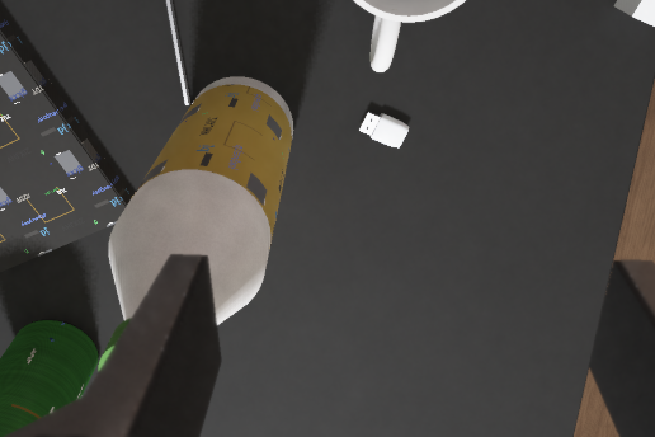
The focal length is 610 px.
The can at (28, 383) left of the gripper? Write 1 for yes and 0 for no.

1

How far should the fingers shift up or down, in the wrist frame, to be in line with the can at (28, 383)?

down 10.2 inches

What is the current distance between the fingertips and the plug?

11.8 inches

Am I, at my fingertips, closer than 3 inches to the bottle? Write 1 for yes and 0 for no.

0

